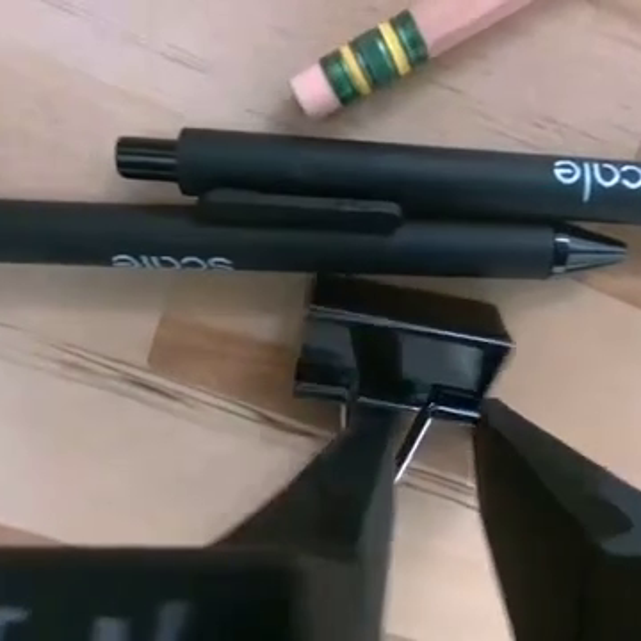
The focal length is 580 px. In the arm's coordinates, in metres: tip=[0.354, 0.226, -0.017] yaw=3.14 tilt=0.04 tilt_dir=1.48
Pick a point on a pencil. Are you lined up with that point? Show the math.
Pencil: at (383, 59)
Spot straight below the gripper: (441, 421)
Offset right in the image ≈ -0.011 m
Offset up in the image ≈ 0.062 m
Image right, in the arm's axes = (cos(yaw), sin(yaw)) = (cos(3.14), sin(3.14)) = (-1.000, 0.002)
Image up, in the arm's axes = (-sin(yaw), cos(yaw)) = (-0.002, -1.000)
Move = offset right * image right + offset up * image up = -0.011 * (-1.000, 0.002) + 0.062 * (-0.002, -1.000) = (0.011, -0.062) m
Goal = tip + move = (0.354, 0.226) + (0.011, -0.062) = (0.365, 0.164) m
Distance to move = sqrt(0.011^2 + (-0.062)^2) = 0.063 m
Lined up (within 0.02 m)? 0.063 >= 0.02, so no
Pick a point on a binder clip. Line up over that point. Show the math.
Binder clip: at (405, 349)
Spot straight below the gripper: (441, 421)
Offset right in the image ≈ -0.008 m
Offset up in the image ≈ 0.019 m
Image right, in the arm's axes = (cos(yaw), sin(yaw)) = (cos(3.14), sin(3.14)) = (-1.000, 0.002)
Image up, in the arm's axes = (-sin(yaw), cos(yaw)) = (-0.002, -1.000)
Move = offset right * image right + offset up * image up = -0.008 * (-1.000, 0.002) + 0.019 * (-0.002, -1.000) = (0.008, -0.019) m
Goal = tip + move = (0.354, 0.226) + (0.008, -0.019) = (0.362, 0.207) m
Distance to move = sqrt(0.008^2 + (-0.019)^2) = 0.021 m
Lined up already (within 0.02 m)? 0.021 >= 0.02, so no
